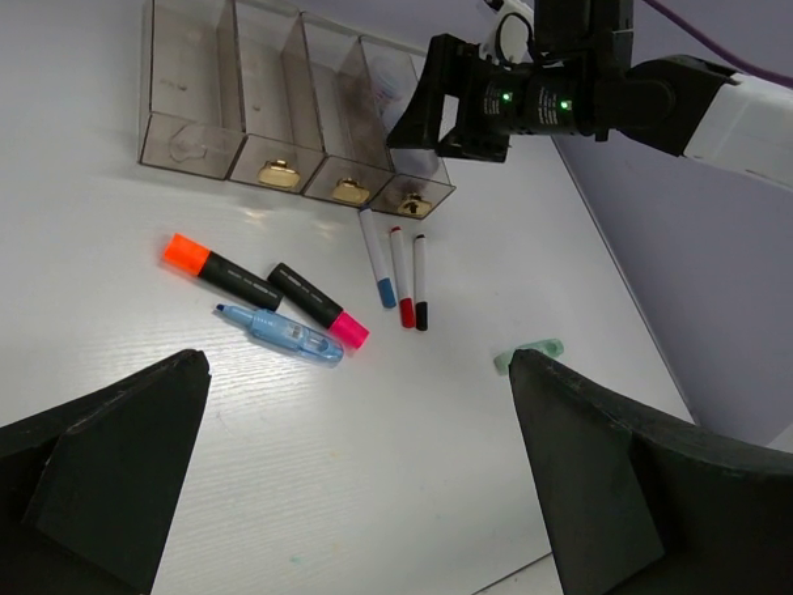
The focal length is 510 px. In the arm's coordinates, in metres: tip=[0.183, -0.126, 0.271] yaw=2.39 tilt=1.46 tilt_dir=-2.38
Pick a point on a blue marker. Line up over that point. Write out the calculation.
Blue marker: pixel (267, 327)
Going straight down, the gripper lands at: (173, 508)
Offset right in the image ≈ 0.045 m
Offset up in the image ≈ 0.147 m
Image right, in the arm's axes = (cos(yaw), sin(yaw)) = (cos(2.39), sin(2.39)) = (-0.731, 0.683)
Image up, in the arm's axes = (-sin(yaw), cos(yaw)) = (-0.683, -0.731)
Move = offset right × image right + offset up × image up = 0.045 × (-0.731, 0.683) + 0.147 × (-0.683, -0.731) = (-0.133, -0.077) m
Goal = tip + move = (0.183, -0.126) + (-0.133, -0.077) = (0.050, -0.203) m
Distance to move = √((-0.133)² + (-0.077)²) = 0.154 m
Lined up before the move (within 0.02 m)? 0.154 ≥ 0.02, so no
